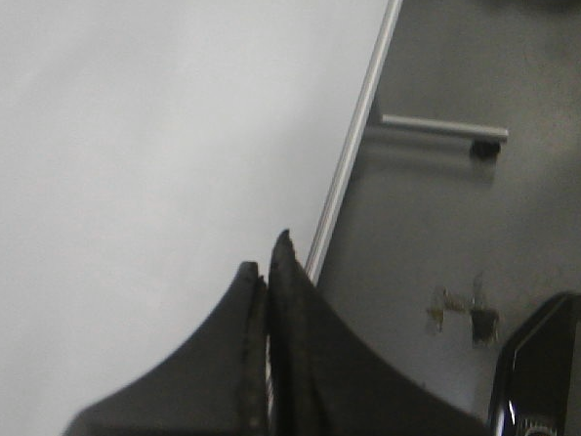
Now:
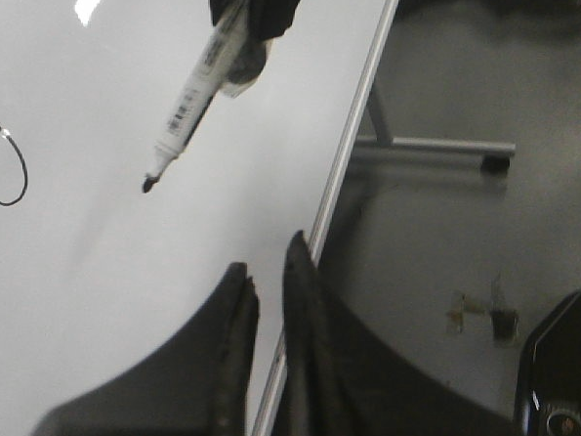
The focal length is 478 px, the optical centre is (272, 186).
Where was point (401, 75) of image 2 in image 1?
[393, 51]
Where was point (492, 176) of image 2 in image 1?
[481, 162]
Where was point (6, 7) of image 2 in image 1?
out of view
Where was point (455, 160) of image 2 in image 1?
[444, 145]
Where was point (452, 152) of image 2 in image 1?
[442, 137]
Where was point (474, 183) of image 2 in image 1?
[461, 169]
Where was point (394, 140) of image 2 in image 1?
[384, 118]
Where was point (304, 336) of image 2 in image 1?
on the gripper
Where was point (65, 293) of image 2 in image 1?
[25, 340]
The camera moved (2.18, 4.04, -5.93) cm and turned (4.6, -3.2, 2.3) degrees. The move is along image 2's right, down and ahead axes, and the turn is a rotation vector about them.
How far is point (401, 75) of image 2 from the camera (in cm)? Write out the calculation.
Same point in image 1: (393, 51)
Lens distortion: small
With the camera's turn undone = (393, 51) rotated by (-4.6, 3.2, -2.3) degrees = (414, 85)
Parallax in x = 414 - 401 = 13 px
Pixels from centre = 414 - 272 = 142 px
Depth = (focal length * move right - pixels from centre * move ahead) / parallax = (478 * 2.18 - 142 * (-5.93)) / 13 = (1042.04 - (-842.06)) / 13 = 1884.1 / 13 = 144.9 cm
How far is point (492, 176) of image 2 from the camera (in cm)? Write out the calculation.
Same point in image 1: (481, 162)
Lens distortion: small
With the camera's turn undone = (481, 162) rotated by (-4.6, 3.2, -2.3) degrees = (513, 191)
Parallax in x = 513 - 492 = 21 px
Pixels from centre = 513 - 272 = 241 px
Depth = (focal length * move right - pixels from centre * move ahead) / parallax = (478 * 2.18 - 241 * (-5.93)) / 21 = (1042.04 - (-1429.13)) / 21 = 2471.17 / 21 = 117.7 cm
